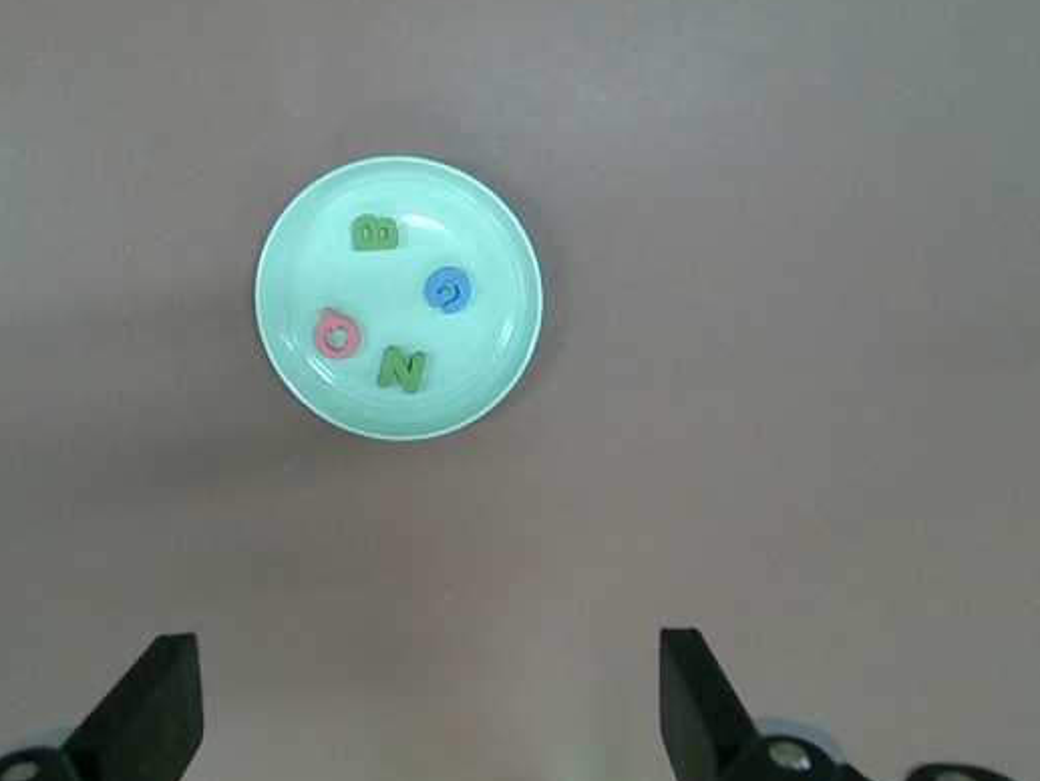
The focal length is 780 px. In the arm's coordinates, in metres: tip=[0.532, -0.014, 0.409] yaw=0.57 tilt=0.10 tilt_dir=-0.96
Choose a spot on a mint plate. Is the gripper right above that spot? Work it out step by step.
Mint plate: at (481, 230)
Where the gripper would land: (458, 320)
Error right in the image ~ 0.018 m
Error up in the image ~ 0.065 m
Image right, in the arm's axes = (cos(yaw), sin(yaw)) = (cos(0.57), sin(0.57)) = (0.842, 0.540)
Image up, in the arm's axes = (-sin(yaw), cos(yaw)) = (-0.540, 0.842)
Move = error right * image right + error up * image up = 0.018 * (0.842, 0.540) + 0.065 * (-0.540, 0.842) = (-0.020, 0.064) m
Target = tip + move = (0.532, -0.014) + (-0.020, 0.064) = (0.512, 0.050) m
Distance to move = sqrt((-0.020)**2 + 0.064**2) = 0.067 m
Lined up (within 0.02 m)? 0.067 >= 0.02, so no
